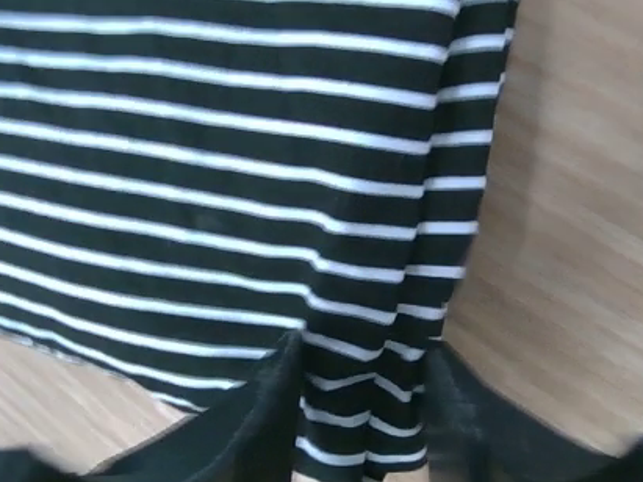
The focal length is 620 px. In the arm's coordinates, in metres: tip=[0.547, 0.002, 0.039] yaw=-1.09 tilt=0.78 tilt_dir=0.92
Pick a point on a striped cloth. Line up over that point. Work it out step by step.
Striped cloth: at (185, 127)
Going straight down, the gripper lands at: (366, 351)
Error right in the image ~ -0.052 m
Error up in the image ~ 0.054 m
Image right, in the arm's axes = (cos(yaw), sin(yaw)) = (cos(-1.09), sin(-1.09)) = (0.462, -0.887)
Image up, in the arm's axes = (-sin(yaw), cos(yaw)) = (0.887, 0.462)
Move = error right * image right + error up * image up = -0.052 * (0.462, -0.887) + 0.054 * (0.887, 0.462) = (0.024, 0.071) m
New position = tip + move = (0.547, 0.002) + (0.024, 0.071) = (0.571, 0.073) m
Length of the move = sqrt(0.024**2 + 0.071**2) = 0.075 m
Lined up to begin with (within 0.02 m)? 0.075 >= 0.02, so no
